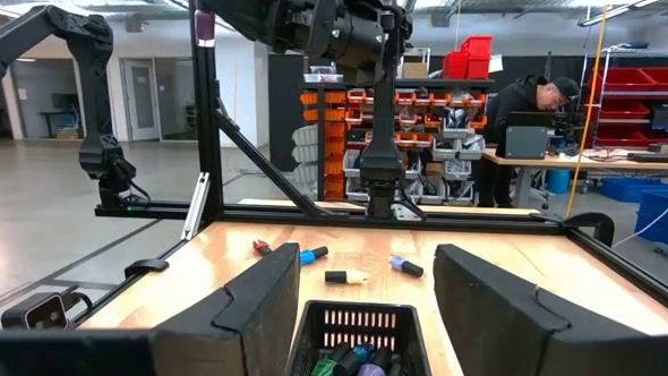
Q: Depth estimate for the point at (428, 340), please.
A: About 415 mm.
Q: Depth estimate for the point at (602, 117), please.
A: About 3450 mm.
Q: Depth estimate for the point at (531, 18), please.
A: About 4765 mm.
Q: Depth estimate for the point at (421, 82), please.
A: About 2165 mm.
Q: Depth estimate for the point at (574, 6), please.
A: About 4701 mm.
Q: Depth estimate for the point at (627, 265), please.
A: About 573 mm.
